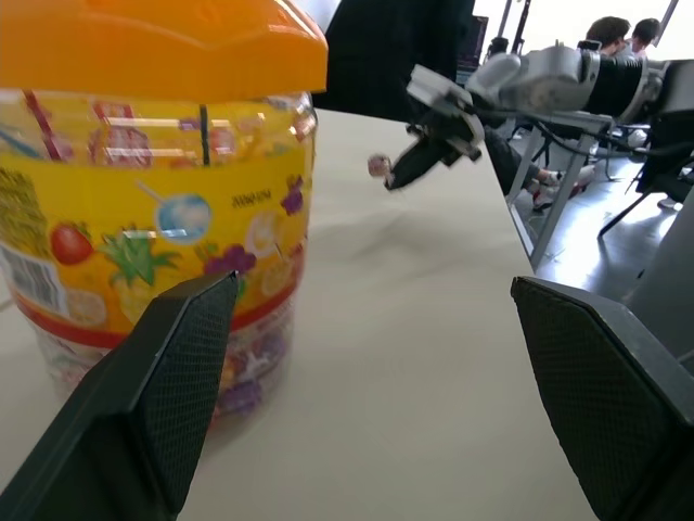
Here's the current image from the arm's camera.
| sensor-to-jar at (152,218) distance | 0.131m |
| the point at (165,73) depth value | 0.111m |
| distance from camera to the point at (174,482) | 0.066m |
| direct distance the jar at (152,218)–the point at (165,181) | 0.013m |
| farther of the point at (169,493) and the point at (165,181) | The point at (165,181) |
